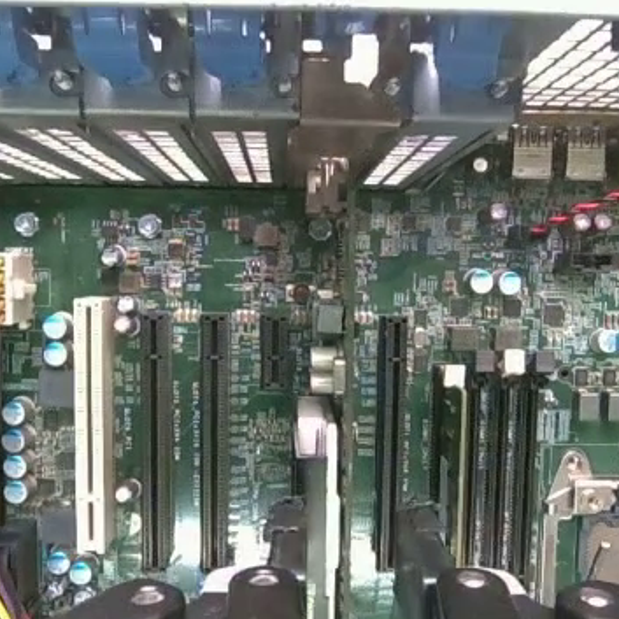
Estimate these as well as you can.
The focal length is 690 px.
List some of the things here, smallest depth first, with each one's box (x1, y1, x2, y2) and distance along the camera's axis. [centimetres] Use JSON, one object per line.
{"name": "blue plastic clip", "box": [70, 7, 154, 86], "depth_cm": 11.4}
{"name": "blue plastic clip", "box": [191, 9, 267, 88], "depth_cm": 11.6}
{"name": "blue plastic clip", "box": [433, 14, 510, 91], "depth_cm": 11.6}
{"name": "white expansion slot", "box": [74, 296, 116, 554], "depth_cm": 22.6}
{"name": "silver capacitor", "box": [2, 396, 35, 426], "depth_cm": 23.3}
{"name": "silver capacitor", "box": [0, 424, 37, 454], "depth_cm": 23.3}
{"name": "black expansion slot", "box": [372, 316, 409, 570], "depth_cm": 23.6}
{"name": "black expansion slot", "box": [200, 314, 231, 570], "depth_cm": 23.8}
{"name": "silver capacitor", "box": [589, 328, 619, 354], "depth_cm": 23.9}
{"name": "black expansion slot", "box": [260, 314, 289, 391], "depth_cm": 23.9}
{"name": "black expansion slot", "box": [135, 312, 174, 570], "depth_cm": 24.0}

